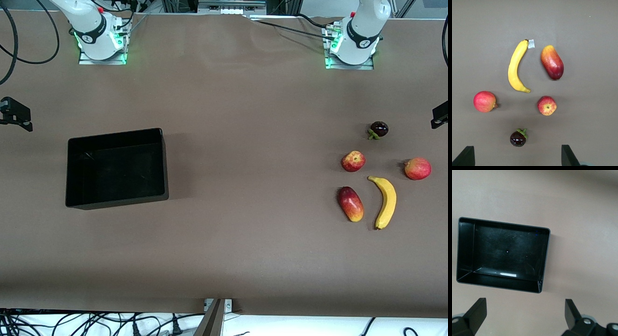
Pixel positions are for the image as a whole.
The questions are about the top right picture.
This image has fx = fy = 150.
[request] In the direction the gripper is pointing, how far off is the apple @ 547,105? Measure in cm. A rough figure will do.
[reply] 35cm.
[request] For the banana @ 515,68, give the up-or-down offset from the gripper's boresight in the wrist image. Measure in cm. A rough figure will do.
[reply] Up 11cm.
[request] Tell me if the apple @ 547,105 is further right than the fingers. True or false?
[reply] True.
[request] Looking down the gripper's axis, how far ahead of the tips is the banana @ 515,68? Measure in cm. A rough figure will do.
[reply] 36cm.
